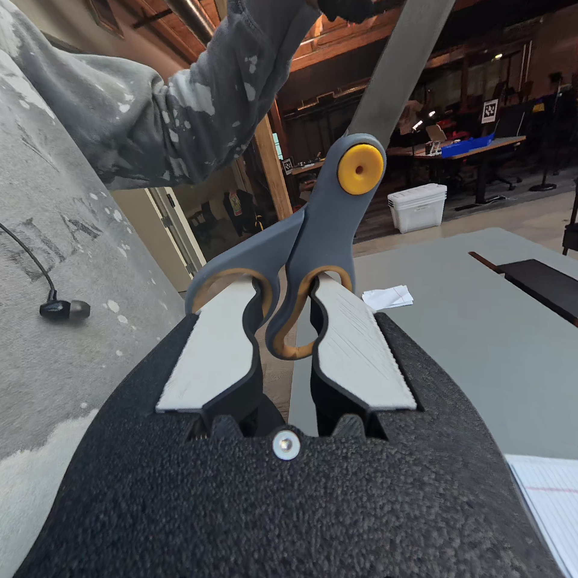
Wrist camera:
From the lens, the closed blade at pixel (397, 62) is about 9.0cm away.
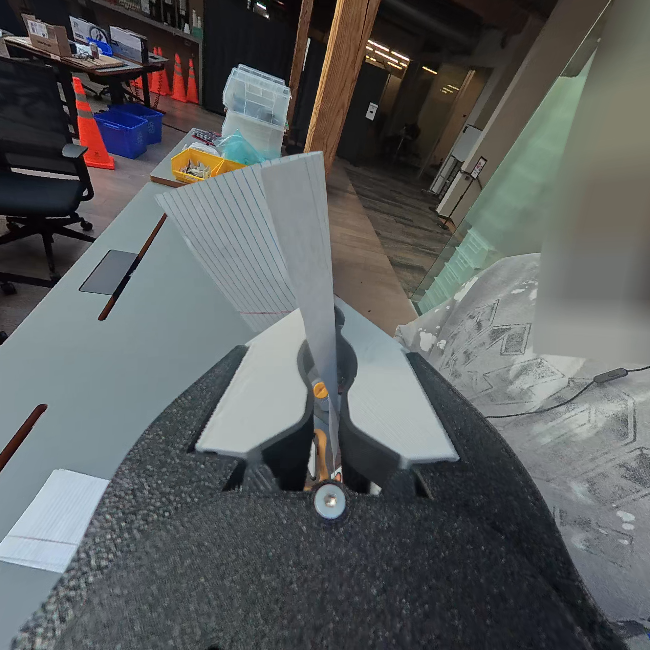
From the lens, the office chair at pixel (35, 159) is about 169.3cm away.
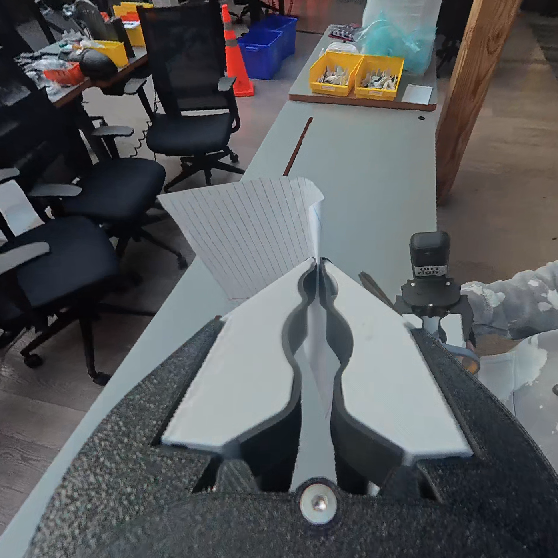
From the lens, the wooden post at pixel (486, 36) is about 147.9cm away.
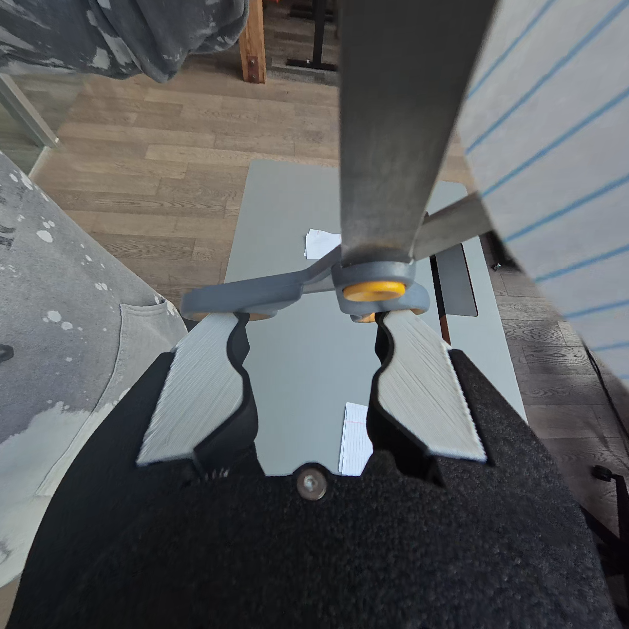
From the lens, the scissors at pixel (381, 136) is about 4.9cm away.
